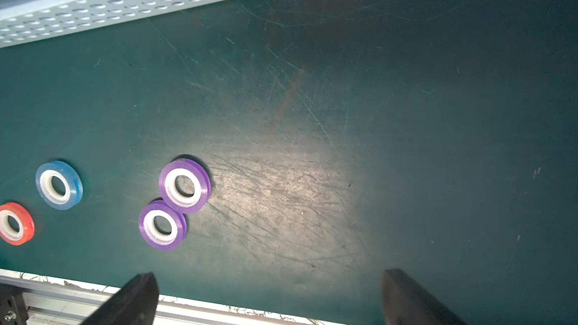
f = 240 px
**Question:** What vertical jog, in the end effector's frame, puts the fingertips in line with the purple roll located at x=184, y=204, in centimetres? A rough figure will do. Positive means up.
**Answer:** -7

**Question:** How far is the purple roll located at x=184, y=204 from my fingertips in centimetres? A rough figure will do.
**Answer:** 18

